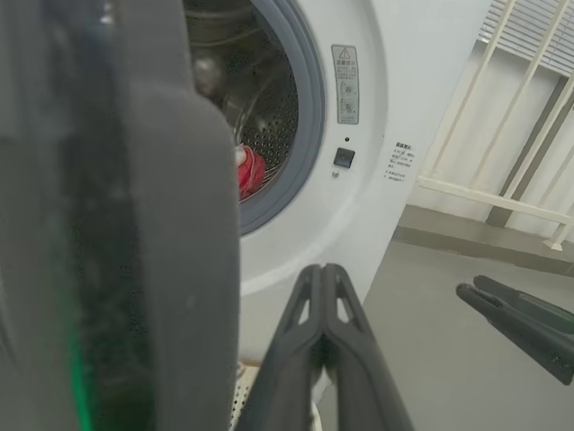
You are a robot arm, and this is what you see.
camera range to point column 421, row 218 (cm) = 147.1
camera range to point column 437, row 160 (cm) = 141.4
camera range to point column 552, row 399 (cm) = 78.7
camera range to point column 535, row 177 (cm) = 140.9
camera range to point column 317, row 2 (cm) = 35.3
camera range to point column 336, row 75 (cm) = 38.9
